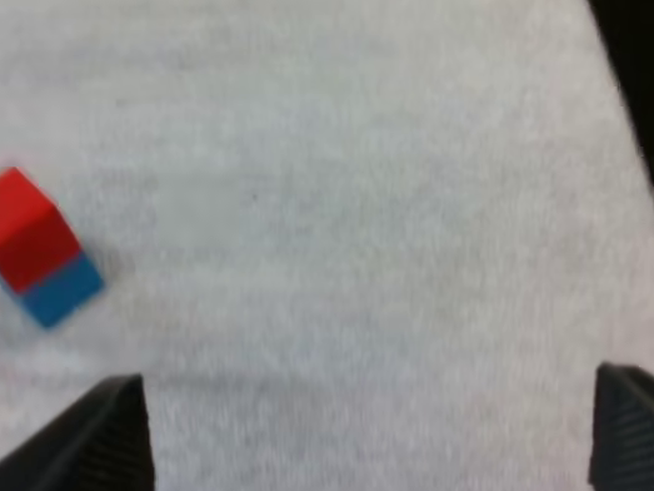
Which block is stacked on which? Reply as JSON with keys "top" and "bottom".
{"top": "red block", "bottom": "blue block"}

Give me the direct distance from the red cube at (11, 223) to the blue cube at (60, 289).
It comes to 5.2 centimetres.

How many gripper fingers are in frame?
Two

Please report the distance between the lens and the spot at pixel (149, 396).
Roughly 38.3 centimetres from the viewpoint.

does the camera sit more than 20 centimetres from the blue cube at (60, 289)
Answer yes or no.
yes

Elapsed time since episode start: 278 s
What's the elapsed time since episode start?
278 s

what is the distance from camera to the spot at pixel (0, 296) minus the distance to the red cube at (11, 223)
Close to 7.0 centimetres.

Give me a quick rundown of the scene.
The camera looks down at a pale, whitish-grey surface with a red block and a blue block together at the left edge. Dark gripper fingers show in the bottom corners. The rest of the surface is clear, and there's a black area past its edge at the upper right.

